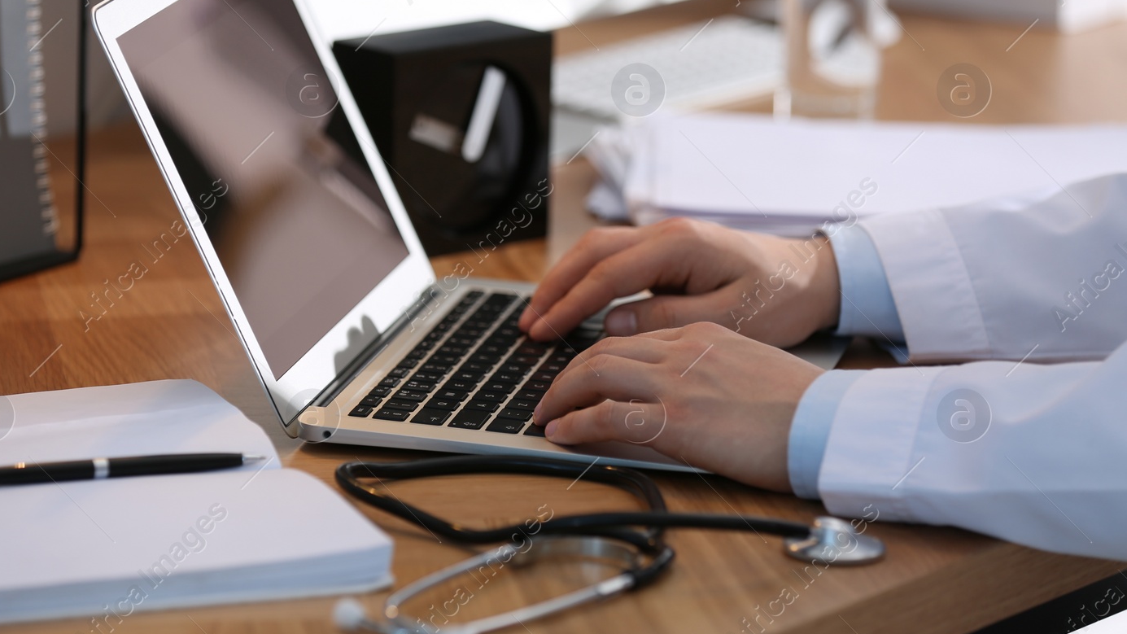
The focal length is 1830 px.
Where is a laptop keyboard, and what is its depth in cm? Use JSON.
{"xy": [475, 372], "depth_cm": 92.8}
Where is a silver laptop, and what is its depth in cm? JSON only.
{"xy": [317, 218], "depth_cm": 96.6}
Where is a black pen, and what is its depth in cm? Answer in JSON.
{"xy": [111, 468], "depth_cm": 81.0}
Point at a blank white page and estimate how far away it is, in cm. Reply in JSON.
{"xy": [124, 531], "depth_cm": 76.8}
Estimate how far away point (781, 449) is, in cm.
82.7
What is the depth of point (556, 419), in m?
0.863
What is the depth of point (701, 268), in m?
0.997
